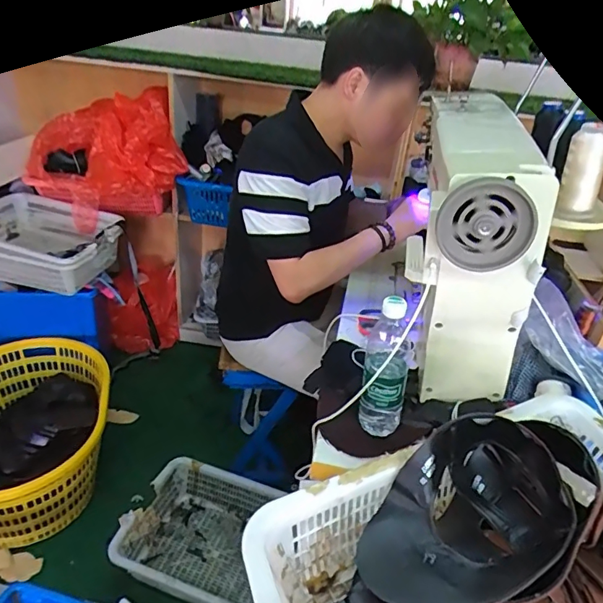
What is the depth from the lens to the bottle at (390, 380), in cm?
70.5
